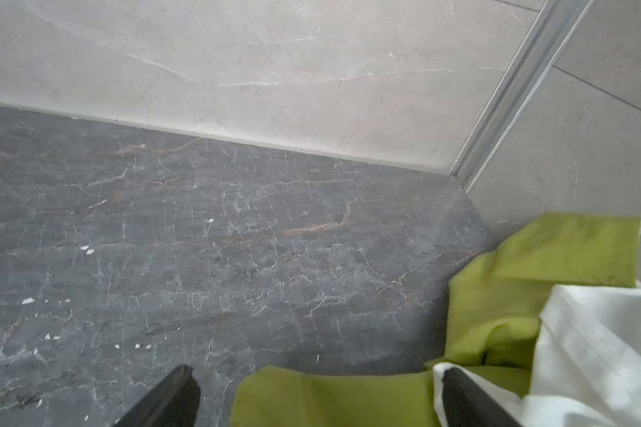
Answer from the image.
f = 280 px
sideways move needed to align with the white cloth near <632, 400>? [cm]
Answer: right by 15.0
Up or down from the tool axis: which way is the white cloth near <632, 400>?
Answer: down
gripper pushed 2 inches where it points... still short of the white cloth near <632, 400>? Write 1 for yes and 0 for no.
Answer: 0
